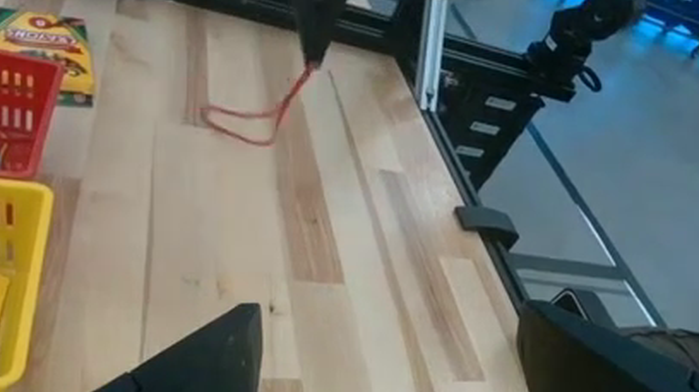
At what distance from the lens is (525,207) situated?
2.202 metres

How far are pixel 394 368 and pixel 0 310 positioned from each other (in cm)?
22.3

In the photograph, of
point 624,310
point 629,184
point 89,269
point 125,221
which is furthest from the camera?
point 629,184

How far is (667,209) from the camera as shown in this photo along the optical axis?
2.647 m

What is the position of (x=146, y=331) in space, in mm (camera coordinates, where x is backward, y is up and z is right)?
(-304, -75, -113)

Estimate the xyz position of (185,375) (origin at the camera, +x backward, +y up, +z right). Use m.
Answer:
(-0.072, -0.024, -0.022)

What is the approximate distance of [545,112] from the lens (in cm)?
299.5

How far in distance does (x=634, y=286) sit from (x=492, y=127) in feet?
5.254

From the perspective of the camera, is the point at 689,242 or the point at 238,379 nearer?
the point at 238,379

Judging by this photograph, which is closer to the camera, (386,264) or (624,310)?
(386,264)

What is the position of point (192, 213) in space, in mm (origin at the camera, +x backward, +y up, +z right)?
(-383, -12, -109)

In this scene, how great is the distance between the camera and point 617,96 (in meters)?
3.593

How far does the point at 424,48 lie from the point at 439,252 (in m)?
0.282

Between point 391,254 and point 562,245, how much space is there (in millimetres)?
1855

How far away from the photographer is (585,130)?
2.982 metres

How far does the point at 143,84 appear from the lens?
471 millimetres

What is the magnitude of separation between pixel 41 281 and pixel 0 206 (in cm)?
5.0

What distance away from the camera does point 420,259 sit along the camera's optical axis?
0.434 m

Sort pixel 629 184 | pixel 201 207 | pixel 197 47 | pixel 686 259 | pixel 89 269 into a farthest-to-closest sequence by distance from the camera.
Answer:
1. pixel 629 184
2. pixel 686 259
3. pixel 197 47
4. pixel 201 207
5. pixel 89 269

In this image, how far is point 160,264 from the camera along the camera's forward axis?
341mm

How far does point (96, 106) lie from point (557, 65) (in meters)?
0.593

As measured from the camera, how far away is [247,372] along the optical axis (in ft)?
0.298

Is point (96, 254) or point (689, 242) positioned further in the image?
point (689, 242)
